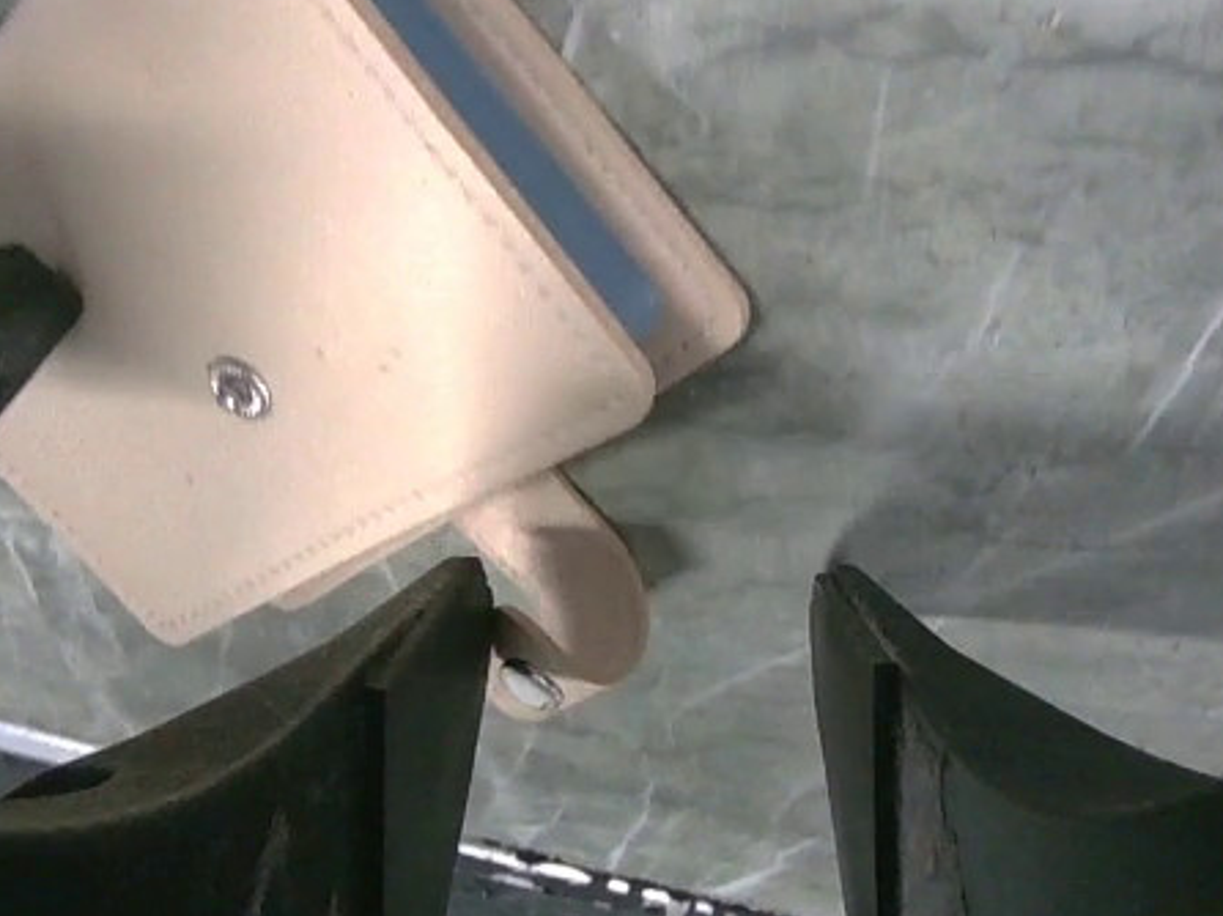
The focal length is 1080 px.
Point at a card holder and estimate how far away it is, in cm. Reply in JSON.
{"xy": [333, 344], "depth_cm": 12.2}
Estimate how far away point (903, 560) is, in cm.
14.6
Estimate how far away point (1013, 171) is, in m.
0.111
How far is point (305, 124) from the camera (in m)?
0.106
